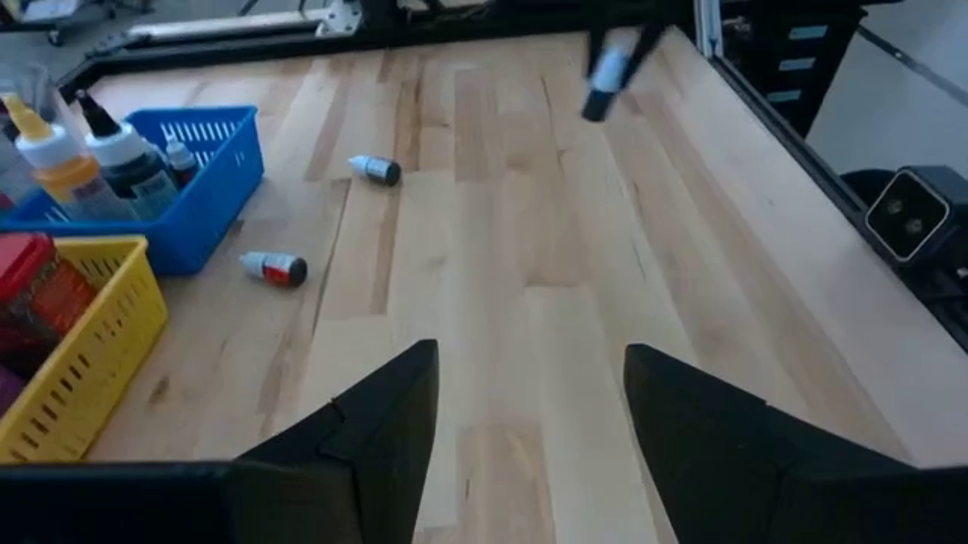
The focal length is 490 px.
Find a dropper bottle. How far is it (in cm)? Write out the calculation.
Location: (65, 168)
Endpoints: (40, 182), (79, 147)
Apparent size = sqrt((79 - 40)**2 + (182 - 147)**2) = 52 px
Physical size ~ 3.2 cm
Depth = focal length * physical size / apparent size = 490 * 3.2 / 52 = 30.2 cm
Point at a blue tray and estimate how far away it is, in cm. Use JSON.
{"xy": [206, 221], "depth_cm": 34.5}
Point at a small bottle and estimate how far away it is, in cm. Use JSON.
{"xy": [374, 166], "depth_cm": 39.6}
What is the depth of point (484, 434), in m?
0.248
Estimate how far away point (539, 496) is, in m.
0.225
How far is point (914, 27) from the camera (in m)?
2.336
